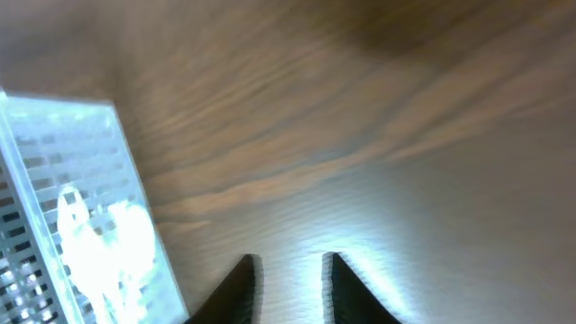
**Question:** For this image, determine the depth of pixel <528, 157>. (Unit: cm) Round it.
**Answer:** approx. 18 centimetres

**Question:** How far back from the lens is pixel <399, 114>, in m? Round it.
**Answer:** approx. 0.19 metres

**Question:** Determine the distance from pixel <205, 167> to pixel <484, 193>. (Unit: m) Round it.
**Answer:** approx. 0.19 metres

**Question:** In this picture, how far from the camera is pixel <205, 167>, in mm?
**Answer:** approx. 239 millimetres

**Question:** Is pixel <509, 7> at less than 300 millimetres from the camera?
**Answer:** yes

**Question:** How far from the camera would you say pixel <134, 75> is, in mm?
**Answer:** approx. 243 millimetres

